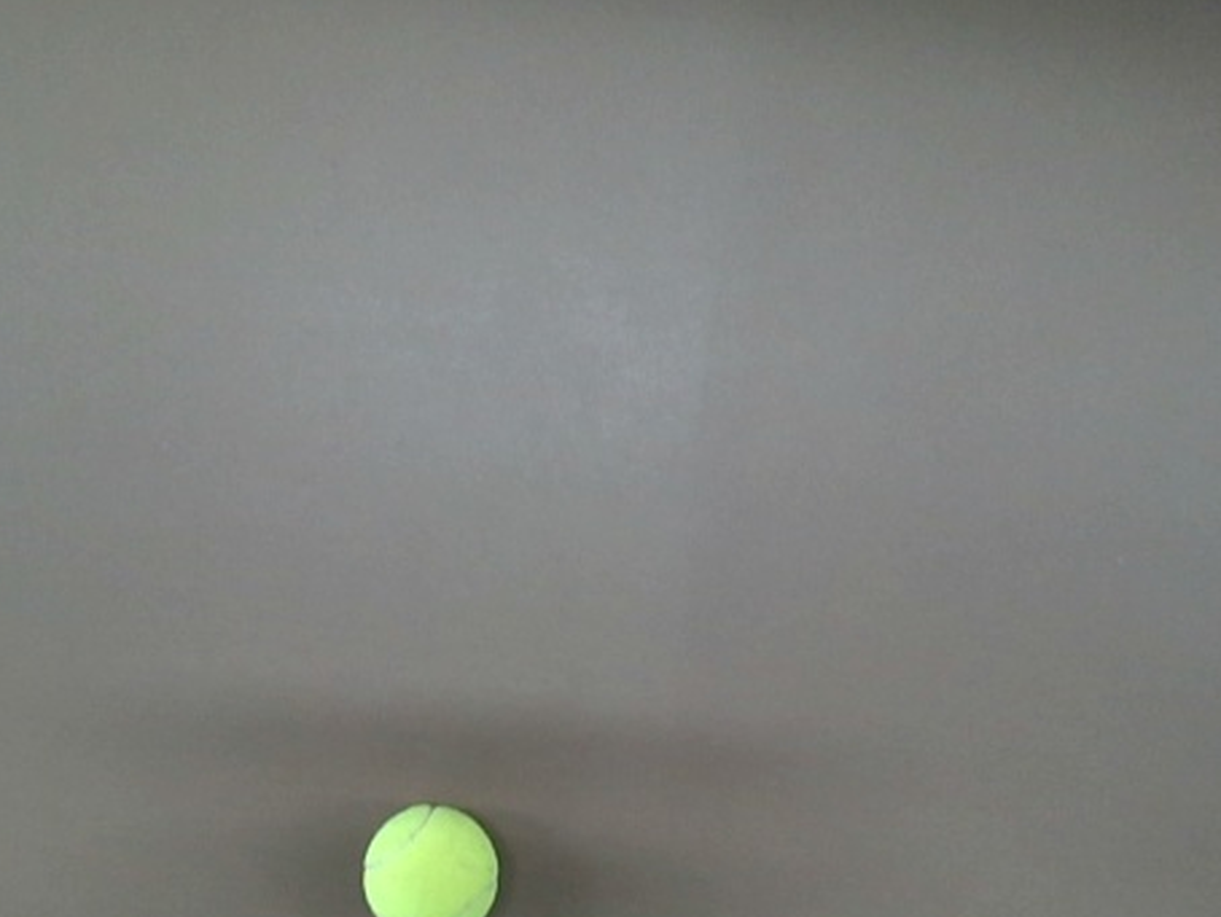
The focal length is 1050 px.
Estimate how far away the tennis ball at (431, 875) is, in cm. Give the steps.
Real size ≈ 6.3 cm
Endpoints: (364, 875), (496, 875)
Size in the image = 496 - 364 = 132 px
Depth = focal length × real size / size in the image = 1050 × 6.3 / 132 = 50.1 cm
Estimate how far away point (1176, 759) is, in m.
0.534
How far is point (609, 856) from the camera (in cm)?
54.2
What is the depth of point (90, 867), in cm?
54.5
